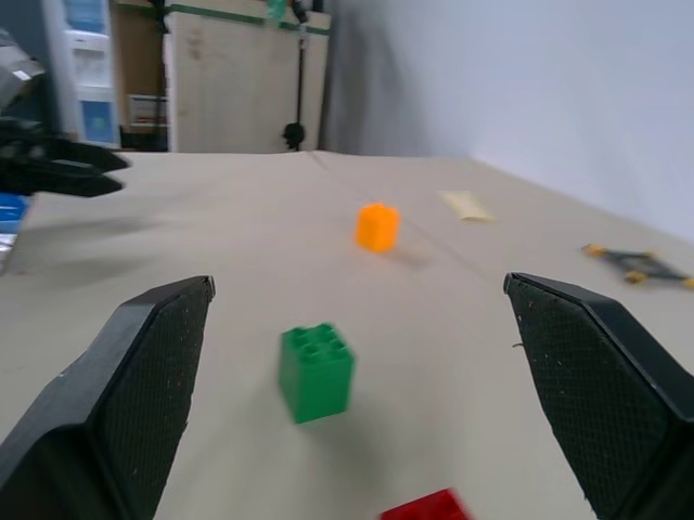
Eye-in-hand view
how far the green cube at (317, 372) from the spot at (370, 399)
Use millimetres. 51 millimetres.
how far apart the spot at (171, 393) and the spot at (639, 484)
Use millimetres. 76 millimetres.
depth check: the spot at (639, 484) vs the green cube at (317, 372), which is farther The green cube at (317, 372).
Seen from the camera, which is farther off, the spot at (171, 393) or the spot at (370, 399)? The spot at (370, 399).
